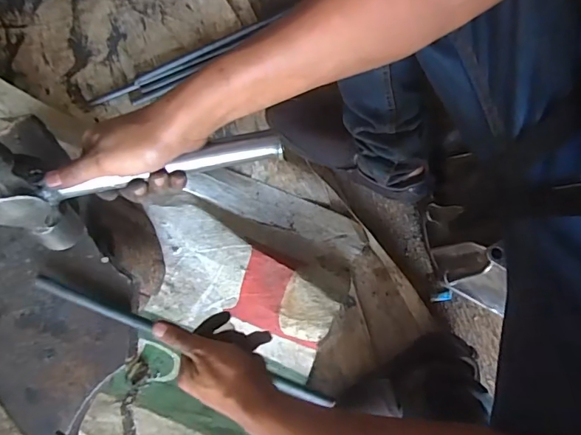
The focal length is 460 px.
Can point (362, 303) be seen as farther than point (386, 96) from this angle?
Yes

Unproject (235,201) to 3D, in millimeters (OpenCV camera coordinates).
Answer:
(-83, -25, 696)

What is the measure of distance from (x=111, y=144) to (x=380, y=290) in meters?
0.46

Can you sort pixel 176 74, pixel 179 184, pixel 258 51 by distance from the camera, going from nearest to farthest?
pixel 258 51 < pixel 179 184 < pixel 176 74

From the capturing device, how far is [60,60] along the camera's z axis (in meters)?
0.74

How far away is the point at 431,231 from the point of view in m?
0.68

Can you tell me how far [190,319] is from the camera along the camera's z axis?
2.214ft

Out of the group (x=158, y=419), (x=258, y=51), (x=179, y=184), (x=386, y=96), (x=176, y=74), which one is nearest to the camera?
(x=258, y=51)

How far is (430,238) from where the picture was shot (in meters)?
0.68

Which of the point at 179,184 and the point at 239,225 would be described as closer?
the point at 179,184

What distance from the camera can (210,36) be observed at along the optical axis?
75.2cm

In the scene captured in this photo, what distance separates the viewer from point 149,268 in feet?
2.06

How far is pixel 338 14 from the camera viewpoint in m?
0.32

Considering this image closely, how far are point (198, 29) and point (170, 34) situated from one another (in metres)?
0.05

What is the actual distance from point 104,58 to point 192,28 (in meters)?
0.15

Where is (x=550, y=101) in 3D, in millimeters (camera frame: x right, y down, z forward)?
(208, -93, 362)

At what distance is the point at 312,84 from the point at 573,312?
0.872 ft

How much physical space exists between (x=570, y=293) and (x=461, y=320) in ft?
1.09

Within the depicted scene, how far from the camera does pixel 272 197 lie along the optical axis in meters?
0.70

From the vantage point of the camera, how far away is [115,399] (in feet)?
2.13

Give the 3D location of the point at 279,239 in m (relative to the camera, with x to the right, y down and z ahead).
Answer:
(-0.016, 0.032, 0.689)

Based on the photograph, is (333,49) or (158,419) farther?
(158,419)

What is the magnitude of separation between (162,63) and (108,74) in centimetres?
8.8
